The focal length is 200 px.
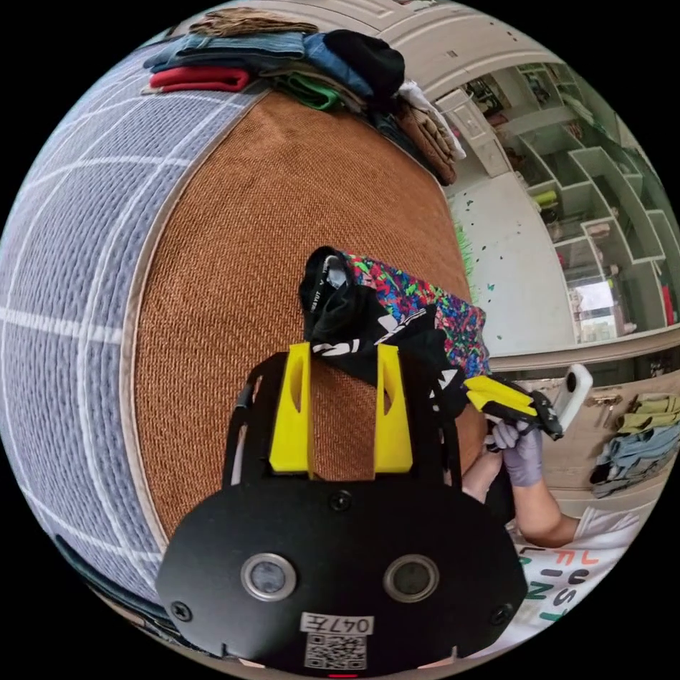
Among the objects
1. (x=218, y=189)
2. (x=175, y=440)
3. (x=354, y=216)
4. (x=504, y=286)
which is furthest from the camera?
(x=504, y=286)

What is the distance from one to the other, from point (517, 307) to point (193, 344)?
2.48 metres

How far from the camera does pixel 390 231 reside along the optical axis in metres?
0.49

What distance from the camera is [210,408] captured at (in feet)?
0.69

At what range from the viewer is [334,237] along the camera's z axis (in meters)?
0.38

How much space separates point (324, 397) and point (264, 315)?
14.9 cm

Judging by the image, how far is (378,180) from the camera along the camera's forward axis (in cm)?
52.5

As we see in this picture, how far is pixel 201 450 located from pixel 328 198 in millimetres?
509

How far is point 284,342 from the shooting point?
0.29 metres

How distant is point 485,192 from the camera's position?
67.13 inches

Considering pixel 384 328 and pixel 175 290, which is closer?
pixel 175 290

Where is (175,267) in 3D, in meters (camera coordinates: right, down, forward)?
(-0.220, -0.098, 0.206)

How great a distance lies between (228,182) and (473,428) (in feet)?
3.22

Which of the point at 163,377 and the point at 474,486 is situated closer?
the point at 163,377

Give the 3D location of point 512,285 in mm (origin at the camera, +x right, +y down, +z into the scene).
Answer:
(1826, -595, 1626)

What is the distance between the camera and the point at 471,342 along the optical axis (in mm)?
599

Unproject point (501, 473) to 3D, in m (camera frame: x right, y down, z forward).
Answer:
(0.621, 0.505, 0.512)

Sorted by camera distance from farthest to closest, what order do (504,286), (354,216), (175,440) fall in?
(504,286), (354,216), (175,440)

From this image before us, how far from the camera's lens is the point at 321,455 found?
274 mm

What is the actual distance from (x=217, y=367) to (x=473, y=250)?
2.72m

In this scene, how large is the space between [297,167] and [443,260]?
0.58m

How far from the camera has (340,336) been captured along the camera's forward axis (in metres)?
0.31

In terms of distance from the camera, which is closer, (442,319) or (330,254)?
(330,254)
